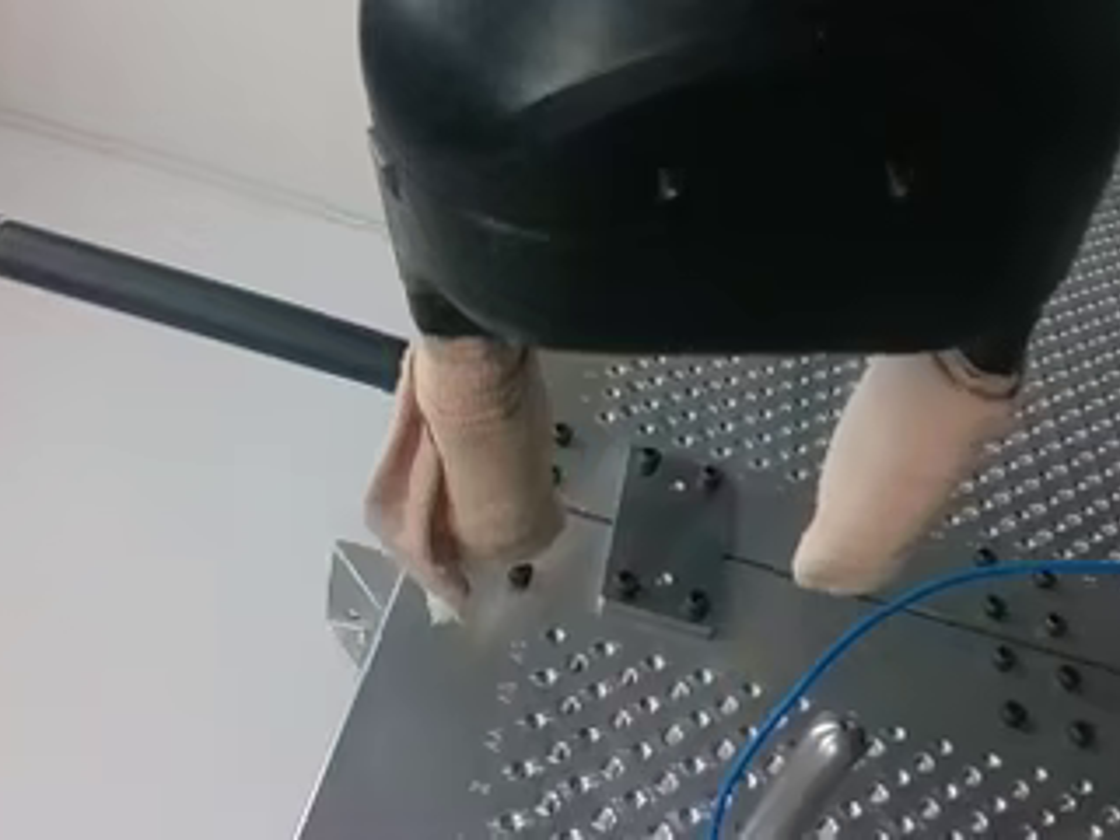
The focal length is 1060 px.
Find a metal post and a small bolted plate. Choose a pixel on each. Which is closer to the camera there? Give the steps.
Metal post: pixel (806, 771), depth: about 21.7 cm
Small bolted plate: pixel (670, 554), depth: about 45.3 cm
Comparison: 21.7 < 45.3
Closer to the camera: metal post
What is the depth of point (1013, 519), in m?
0.55
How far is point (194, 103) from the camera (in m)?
1.68
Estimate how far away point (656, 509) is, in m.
0.47
